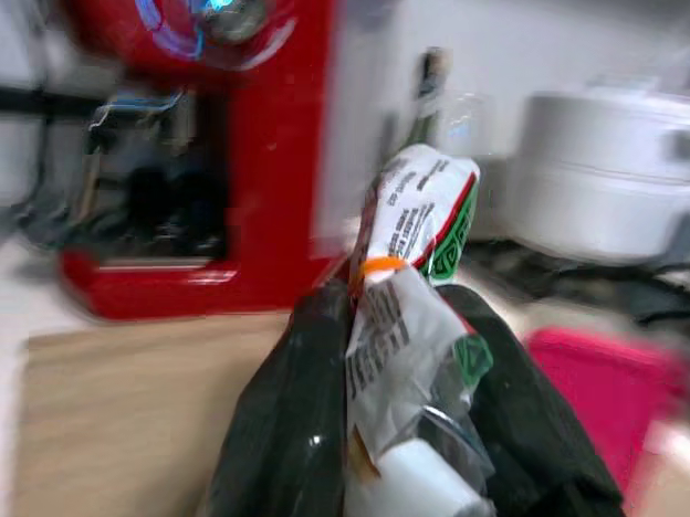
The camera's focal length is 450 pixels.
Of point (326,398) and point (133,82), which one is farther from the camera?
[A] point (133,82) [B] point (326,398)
[A]

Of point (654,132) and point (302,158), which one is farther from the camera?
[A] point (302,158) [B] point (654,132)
[B]

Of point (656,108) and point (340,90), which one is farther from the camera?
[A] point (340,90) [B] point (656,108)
[B]

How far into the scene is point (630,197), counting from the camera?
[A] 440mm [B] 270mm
[A]

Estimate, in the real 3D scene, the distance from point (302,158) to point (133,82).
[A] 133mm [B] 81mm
[A]

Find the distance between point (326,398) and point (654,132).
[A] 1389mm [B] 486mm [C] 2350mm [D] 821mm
[B]

